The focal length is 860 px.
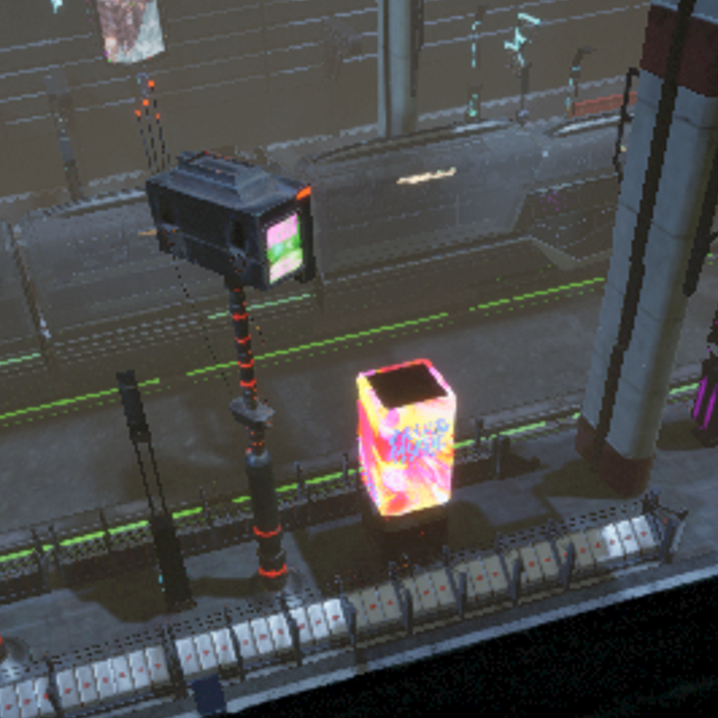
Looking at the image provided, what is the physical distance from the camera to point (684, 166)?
56.2ft

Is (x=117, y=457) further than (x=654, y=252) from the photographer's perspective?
Yes

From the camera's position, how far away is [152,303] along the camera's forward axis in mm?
27223

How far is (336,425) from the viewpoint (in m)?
25.8

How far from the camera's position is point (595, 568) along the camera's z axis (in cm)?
1900

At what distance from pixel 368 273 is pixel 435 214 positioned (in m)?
4.28

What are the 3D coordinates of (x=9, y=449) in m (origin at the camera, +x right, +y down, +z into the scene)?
(-10.71, 2.81, 25.28)

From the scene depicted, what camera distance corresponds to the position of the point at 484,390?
2705cm

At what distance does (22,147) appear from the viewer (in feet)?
127

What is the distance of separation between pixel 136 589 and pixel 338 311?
1193cm

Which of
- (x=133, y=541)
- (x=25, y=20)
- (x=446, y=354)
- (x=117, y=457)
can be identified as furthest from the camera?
(x=25, y=20)

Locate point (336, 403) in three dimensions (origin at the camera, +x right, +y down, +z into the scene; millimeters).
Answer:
(-786, 1518, 26719)

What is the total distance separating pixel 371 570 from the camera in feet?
63.2

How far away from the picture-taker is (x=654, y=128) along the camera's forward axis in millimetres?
17532

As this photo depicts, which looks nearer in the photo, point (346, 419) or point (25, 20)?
point (346, 419)

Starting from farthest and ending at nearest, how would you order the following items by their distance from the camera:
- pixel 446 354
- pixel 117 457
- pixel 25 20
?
pixel 25 20, pixel 446 354, pixel 117 457

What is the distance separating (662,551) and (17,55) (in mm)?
32036

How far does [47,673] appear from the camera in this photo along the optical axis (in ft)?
52.6

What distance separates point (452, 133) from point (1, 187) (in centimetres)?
2236

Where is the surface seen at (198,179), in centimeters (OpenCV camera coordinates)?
(-252, -265, 1364)

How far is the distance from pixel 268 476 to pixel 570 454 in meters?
9.19

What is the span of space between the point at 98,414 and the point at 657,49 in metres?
17.9

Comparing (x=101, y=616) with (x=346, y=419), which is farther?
(x=346, y=419)
